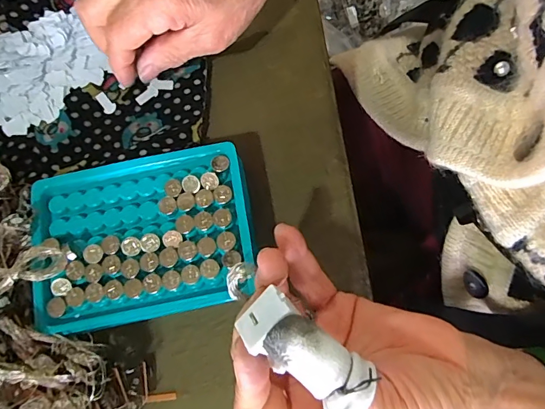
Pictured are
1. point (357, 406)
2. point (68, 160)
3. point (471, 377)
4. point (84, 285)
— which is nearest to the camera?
point (357, 406)

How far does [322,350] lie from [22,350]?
0.585 feet

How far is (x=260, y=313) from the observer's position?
182 mm

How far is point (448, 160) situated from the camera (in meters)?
0.212

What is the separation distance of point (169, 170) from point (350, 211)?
0.122 meters

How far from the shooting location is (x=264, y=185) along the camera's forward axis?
0.919 ft

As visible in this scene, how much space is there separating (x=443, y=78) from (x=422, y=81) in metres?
0.104

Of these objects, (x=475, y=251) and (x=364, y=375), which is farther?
(x=475, y=251)

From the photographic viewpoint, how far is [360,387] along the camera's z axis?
0.530 feet

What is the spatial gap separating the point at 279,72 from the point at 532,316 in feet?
0.790

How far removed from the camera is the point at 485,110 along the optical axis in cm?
21.3

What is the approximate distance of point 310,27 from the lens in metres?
0.308

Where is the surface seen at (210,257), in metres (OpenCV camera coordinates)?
(-0.036, 0.031, 0.240)

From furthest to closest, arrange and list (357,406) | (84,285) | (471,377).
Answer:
(84,285) > (471,377) > (357,406)

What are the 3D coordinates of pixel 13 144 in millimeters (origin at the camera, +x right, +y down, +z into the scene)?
(-189, -44, 307)

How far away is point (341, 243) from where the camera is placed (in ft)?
0.886

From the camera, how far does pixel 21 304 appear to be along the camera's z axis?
0.275 m

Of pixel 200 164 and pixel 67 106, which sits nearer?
pixel 200 164

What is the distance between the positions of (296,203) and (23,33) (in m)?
0.244

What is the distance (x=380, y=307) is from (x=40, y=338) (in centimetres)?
19.5

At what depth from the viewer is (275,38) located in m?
0.310

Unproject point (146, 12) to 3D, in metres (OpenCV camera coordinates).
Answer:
(-0.071, -0.108, 0.232)

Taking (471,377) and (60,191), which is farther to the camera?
(60,191)
